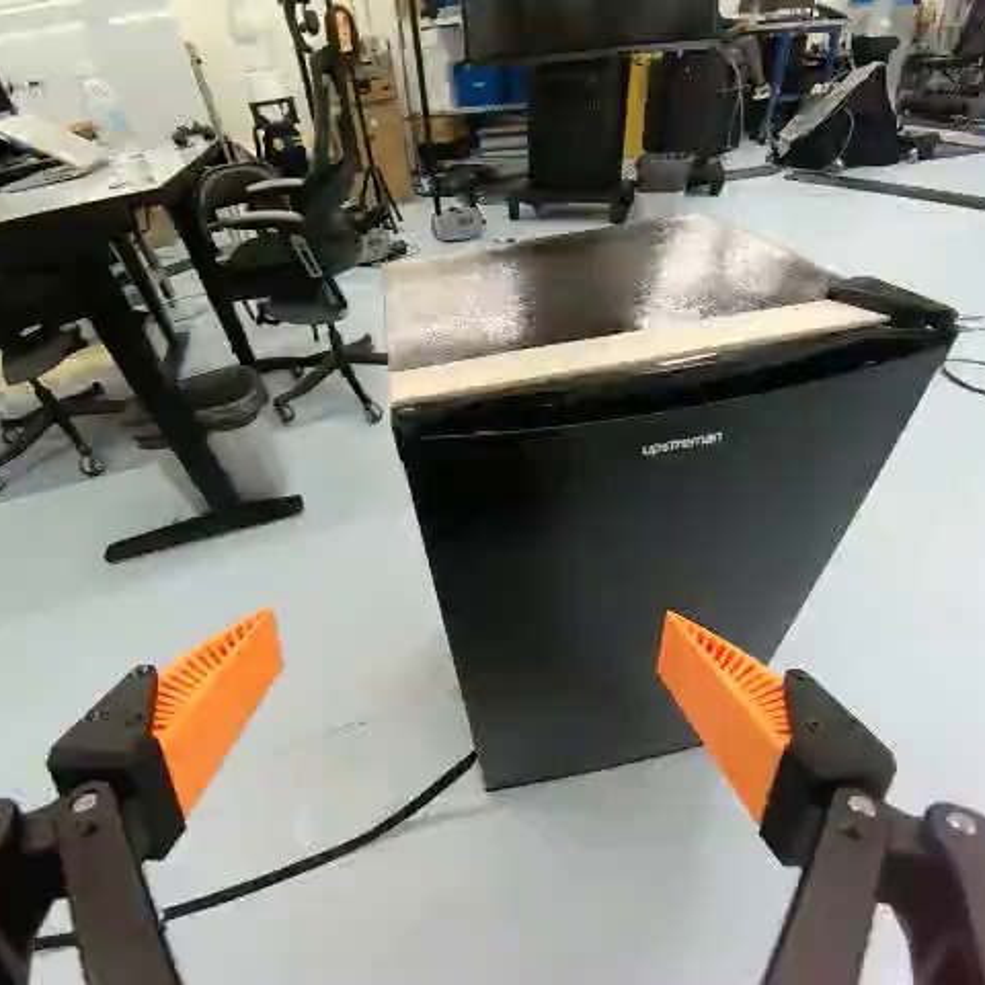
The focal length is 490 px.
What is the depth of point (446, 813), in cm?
87.4
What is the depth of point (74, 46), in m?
2.564
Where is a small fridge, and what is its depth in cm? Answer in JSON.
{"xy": [661, 555], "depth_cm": 50.9}
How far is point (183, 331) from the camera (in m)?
2.797
